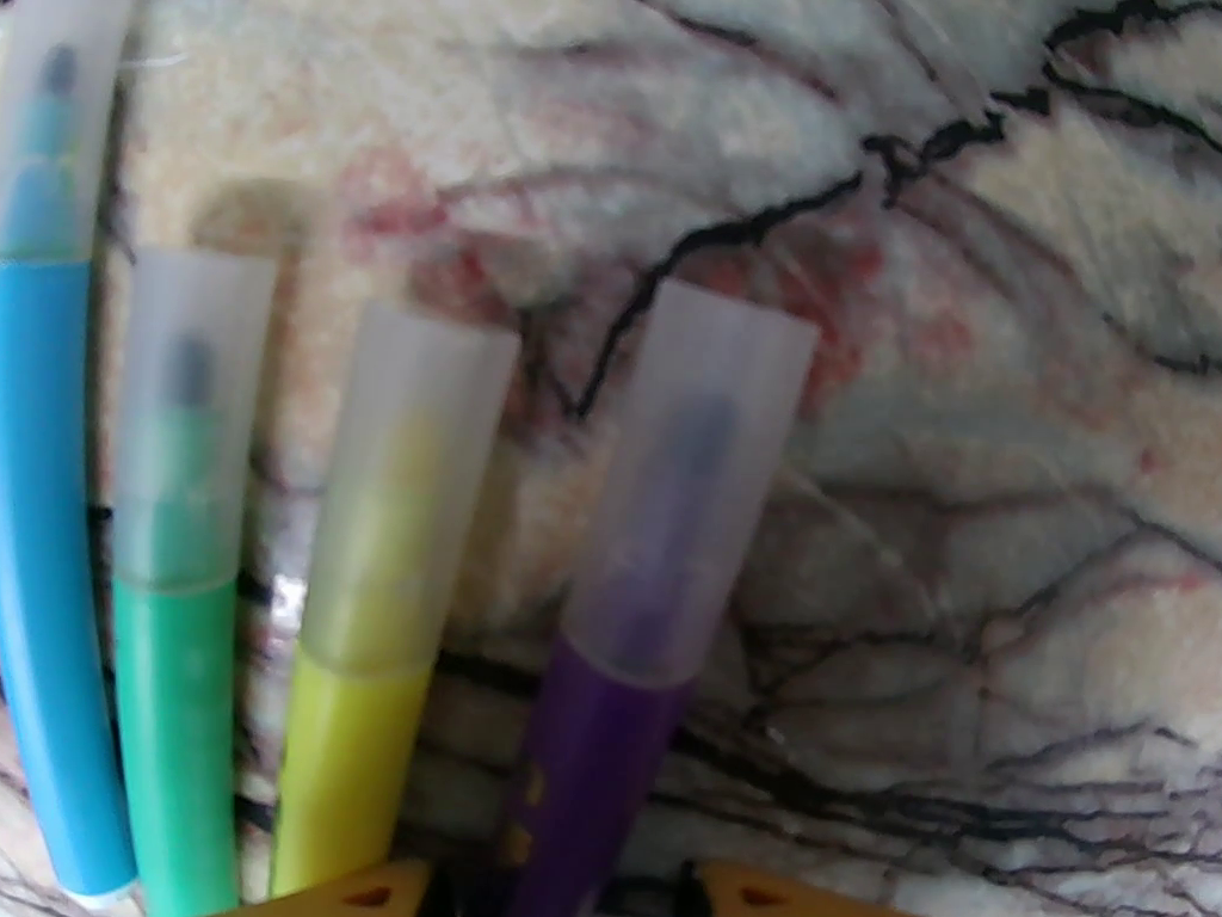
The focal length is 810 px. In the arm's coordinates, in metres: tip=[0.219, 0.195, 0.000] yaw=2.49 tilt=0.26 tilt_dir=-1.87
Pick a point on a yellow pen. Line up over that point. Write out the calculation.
Yellow pen: pixel (357, 749)
Going straight down, the gripper lands at: (587, 833)
Offset right in the picture: about -0.024 m
Offset up in the picture: about 0.018 m
Picture right, in the arm's axes = (cos(yaw), sin(yaw)) = (cos(2.49), sin(2.49)) = (-0.795, 0.606)
Picture up, in the arm's axes = (-sin(yaw), cos(yaw)) = (-0.606, -0.795)
Move = offset right * picture right + offset up * picture up = -0.024 * (-0.795, 0.606) + 0.018 * (-0.606, -0.795) = (0.008, -0.029) m
New position = tip + move = (0.219, 0.195) + (0.008, -0.029) = (0.227, 0.166) m
Length of the move = sqrt(0.008^2 + (-0.029)^2) = 0.030 m
Lined up already (within 0.02 m)? 0.030 >= 0.02, so no
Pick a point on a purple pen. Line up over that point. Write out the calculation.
Purple pen: pixel (597, 749)
Going straight down, the gripper lands at: (587, 833)
Offset right in the picture: about 0.001 m
Offset up in the picture: about 0.021 m
Picture right, in the arm's axes = (cos(yaw), sin(yaw)) = (cos(2.49), sin(2.49)) = (-0.795, 0.606)
Picture up, in the arm's axes = (-sin(yaw), cos(yaw)) = (-0.606, -0.795)
Move = offset right * picture right + offset up * picture up = 0.001 * (-0.795, 0.606) + 0.021 * (-0.606, -0.795) = (-0.014, -0.016) m
New position = tip + move = (0.219, 0.195) + (-0.014, -0.016) = (0.205, 0.179) m
Length of the move = sqrt((-0.014)^2 + (-0.016)^2) = 0.021 m
Lined up already (within 0.02 m)? 0.021 >= 0.02, so no
